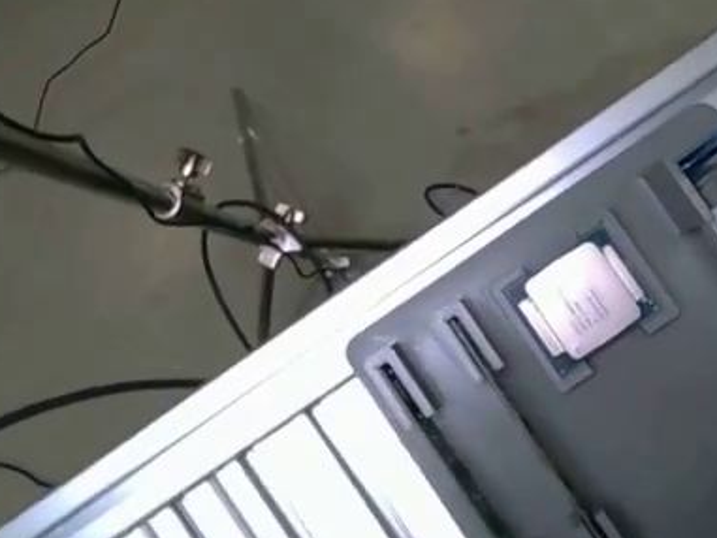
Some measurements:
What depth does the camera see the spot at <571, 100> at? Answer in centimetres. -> Around 118.5 cm.
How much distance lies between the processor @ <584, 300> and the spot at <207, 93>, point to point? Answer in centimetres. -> Around 107.3 cm.
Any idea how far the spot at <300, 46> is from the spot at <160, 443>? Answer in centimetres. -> Around 101.3 cm.
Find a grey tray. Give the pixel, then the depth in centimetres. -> <701, 471>, 31.6 cm
